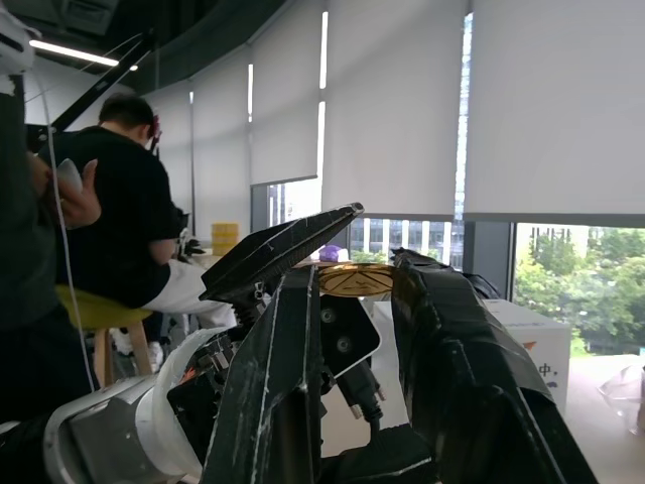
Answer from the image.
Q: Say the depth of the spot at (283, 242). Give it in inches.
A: The camera is 5.8 in from the spot at (283, 242).
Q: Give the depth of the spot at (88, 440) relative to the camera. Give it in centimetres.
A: Depth: 20.2 cm.
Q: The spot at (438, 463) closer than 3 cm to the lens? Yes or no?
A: No
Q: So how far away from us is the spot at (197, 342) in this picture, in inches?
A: I'd say 6.9 in.
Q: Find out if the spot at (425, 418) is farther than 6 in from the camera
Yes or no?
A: No
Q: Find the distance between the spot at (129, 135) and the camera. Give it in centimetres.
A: Maybe 104.8 cm.
